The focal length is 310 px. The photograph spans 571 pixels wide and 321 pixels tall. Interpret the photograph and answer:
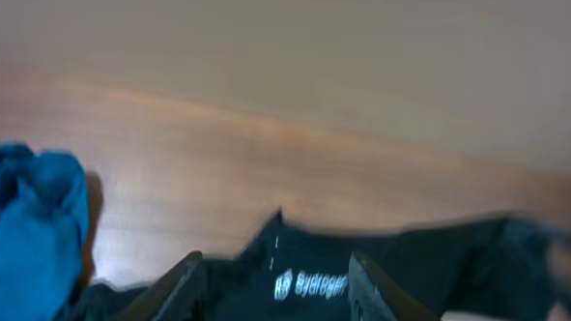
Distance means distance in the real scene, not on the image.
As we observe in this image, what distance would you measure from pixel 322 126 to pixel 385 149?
12.8cm

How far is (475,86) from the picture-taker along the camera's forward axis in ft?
1.555

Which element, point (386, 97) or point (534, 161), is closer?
point (386, 97)

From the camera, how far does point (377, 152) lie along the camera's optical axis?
0.586 m

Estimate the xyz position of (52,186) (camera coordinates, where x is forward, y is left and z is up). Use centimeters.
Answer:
(37.9, 28.7, -3.2)

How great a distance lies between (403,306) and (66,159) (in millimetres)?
459

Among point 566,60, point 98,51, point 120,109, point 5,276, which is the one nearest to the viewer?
point 5,276

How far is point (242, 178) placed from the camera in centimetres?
50.0

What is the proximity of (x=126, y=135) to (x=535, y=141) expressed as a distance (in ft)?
2.320

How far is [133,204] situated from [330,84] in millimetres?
346

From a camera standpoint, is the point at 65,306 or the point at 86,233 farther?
the point at 86,233

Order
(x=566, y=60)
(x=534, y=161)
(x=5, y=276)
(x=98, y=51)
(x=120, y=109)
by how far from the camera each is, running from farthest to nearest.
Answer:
(x=534, y=161)
(x=120, y=109)
(x=98, y=51)
(x=566, y=60)
(x=5, y=276)

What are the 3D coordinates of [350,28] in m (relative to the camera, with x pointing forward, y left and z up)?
(0.414, -0.086, 0.175)

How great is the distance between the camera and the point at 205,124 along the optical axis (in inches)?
21.41

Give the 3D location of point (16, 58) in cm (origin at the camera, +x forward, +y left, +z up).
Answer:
(51.2, 45.3, 17.2)

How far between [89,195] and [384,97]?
46.8 centimetres

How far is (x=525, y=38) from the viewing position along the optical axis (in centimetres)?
40.2

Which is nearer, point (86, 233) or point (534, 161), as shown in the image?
point (86, 233)

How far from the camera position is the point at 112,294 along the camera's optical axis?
0.346 metres

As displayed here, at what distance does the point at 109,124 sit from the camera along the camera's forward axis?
0.504 metres

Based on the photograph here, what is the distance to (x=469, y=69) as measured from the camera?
1.473 feet

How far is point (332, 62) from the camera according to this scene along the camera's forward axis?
0.463 meters

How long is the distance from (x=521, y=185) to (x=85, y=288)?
2.425 ft
